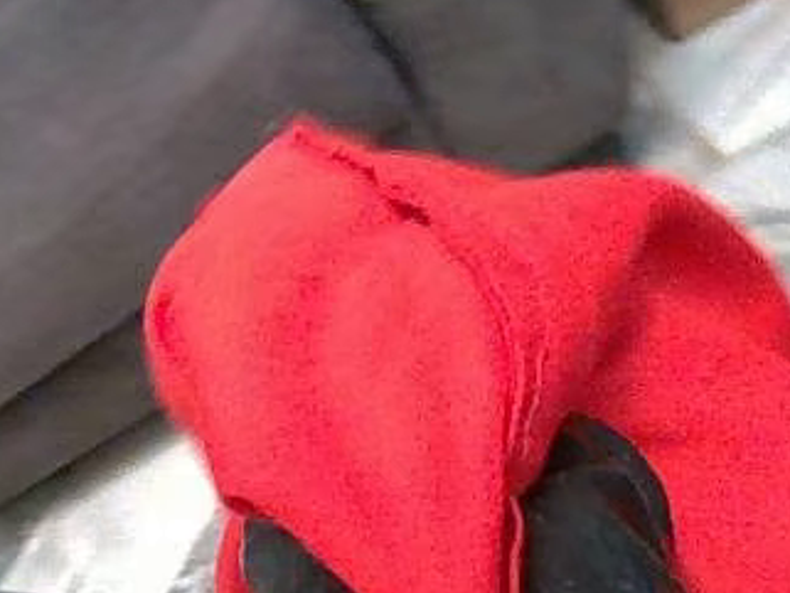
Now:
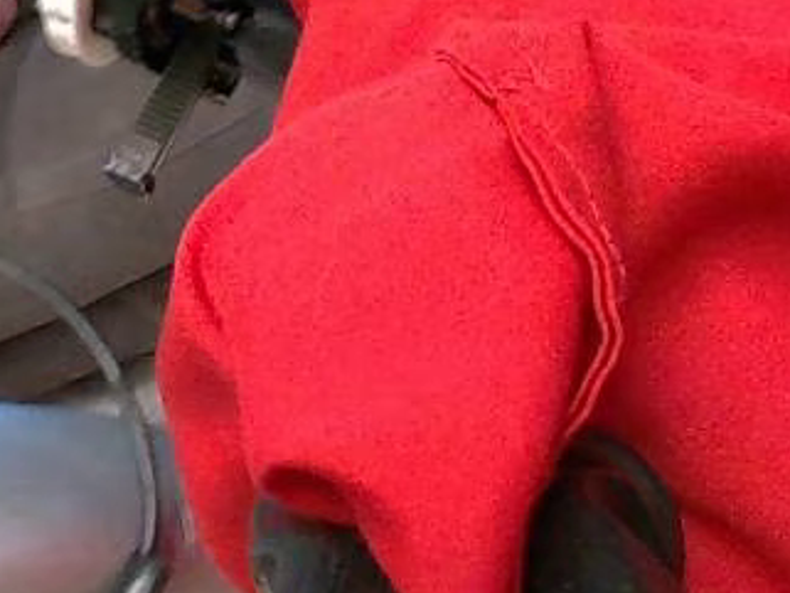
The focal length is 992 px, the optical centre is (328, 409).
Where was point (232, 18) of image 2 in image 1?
moved
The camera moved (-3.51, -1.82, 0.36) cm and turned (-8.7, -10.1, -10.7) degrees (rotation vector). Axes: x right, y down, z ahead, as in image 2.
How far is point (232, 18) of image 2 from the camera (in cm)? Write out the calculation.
Same point in image 1: it moved, so can't triangulate
Estimated depth ≈ 24.3 cm
